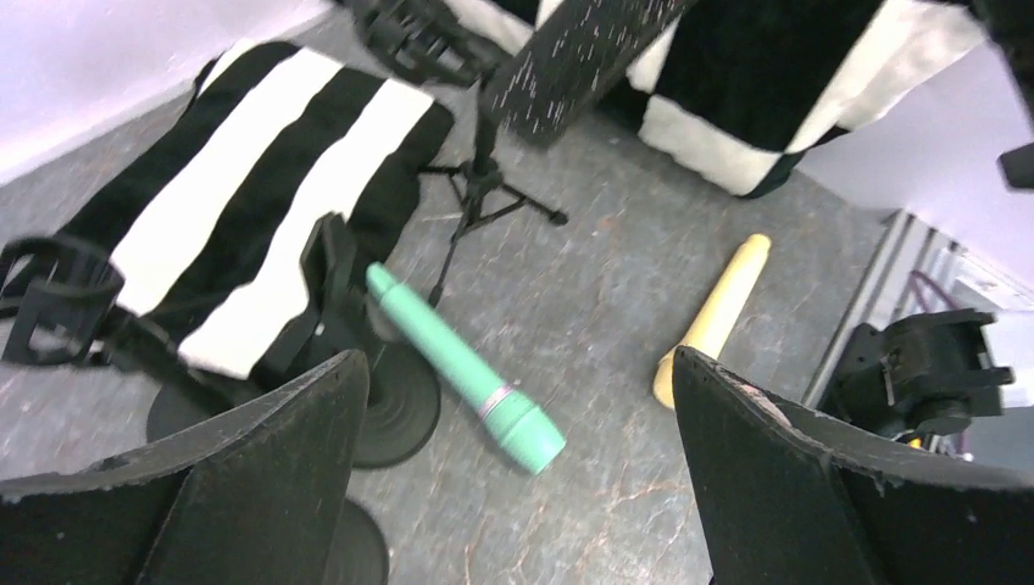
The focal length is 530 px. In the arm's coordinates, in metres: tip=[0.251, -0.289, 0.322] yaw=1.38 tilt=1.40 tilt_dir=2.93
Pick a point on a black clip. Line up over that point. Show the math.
Black clip: at (59, 295)
Where the gripper would land: (466, 511)
Gap right in the image ≈ -0.177 m
Gap up in the image ≈ 0.045 m
Image right, in the arm's axes = (cos(yaw), sin(yaw)) = (cos(1.38), sin(1.38)) = (0.190, 0.982)
Image up, in the arm's axes = (-sin(yaw), cos(yaw)) = (-0.982, 0.190)
Move = gap right × image right + gap up × image up = -0.177 × (0.190, 0.982) + 0.045 × (-0.982, 0.190) = (-0.078, -0.165) m
Target = tip + move = (0.251, -0.289) + (-0.078, -0.165) = (0.173, -0.454) m
Length of the move = √((-0.078)² + (-0.165)²) = 0.183 m
Lined up before the move (within 0.02 m)? 0.183 ≥ 0.02, so no
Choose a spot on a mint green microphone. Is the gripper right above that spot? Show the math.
Mint green microphone: at (526, 433)
Where the gripper would land: (466, 511)
Gap right in the image ≈ 0.041 m
Gap up in the image ≈ 0.053 m
Image right, in the arm's axes = (cos(yaw), sin(yaw)) = (cos(1.38), sin(1.38)) = (0.190, 0.982)
Image up, in the arm's axes = (-sin(yaw), cos(yaw)) = (-0.982, 0.190)
Move = gap right × image right + gap up × image up = 0.041 × (0.190, 0.982) + 0.053 × (-0.982, 0.190) = (-0.044, 0.050) m
Target = tip + move = (0.251, -0.289) + (-0.044, 0.050) = (0.207, -0.239) m
Length of the move = √((-0.044)² + 0.050²) = 0.067 m
Lined up (within 0.02 m)? 0.067 ≥ 0.02, so no
